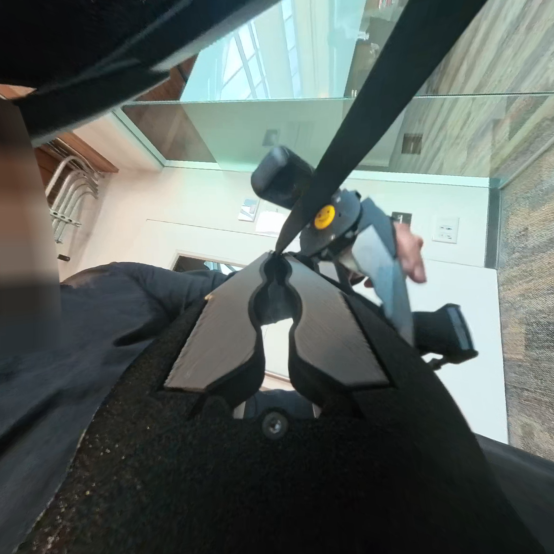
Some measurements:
The buckle at column 449, row 332 has a depth from the camera of 166 millimeters.
In the real scene, pixel column 433, row 151 and pixel column 302, row 163 are separated by 1605 millimeters, point to point.
Comparing how far the white wall at column 179, row 204 and the black webbing strap at column 374, row 114 are from the camera, the nearer is the black webbing strap.
The scene depth at pixel column 394, row 180 is 1535 millimeters.
The distance separating the black webbing strap at column 374, row 114 and the buckle at column 449, row 332 is roughly 160 millimeters.
